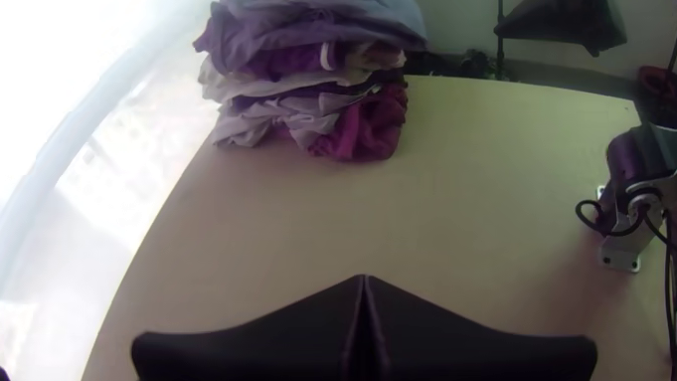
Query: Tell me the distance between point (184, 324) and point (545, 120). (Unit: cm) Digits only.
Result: 57.7
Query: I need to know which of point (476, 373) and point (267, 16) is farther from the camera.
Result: point (267, 16)
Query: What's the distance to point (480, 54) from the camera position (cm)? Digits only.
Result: 166.0
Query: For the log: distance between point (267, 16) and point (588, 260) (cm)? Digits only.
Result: 49.1
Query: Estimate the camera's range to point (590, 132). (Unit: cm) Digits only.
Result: 39.6
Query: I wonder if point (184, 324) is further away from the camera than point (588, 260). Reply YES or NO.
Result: YES.
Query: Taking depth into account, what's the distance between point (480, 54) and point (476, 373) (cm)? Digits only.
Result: 195.0
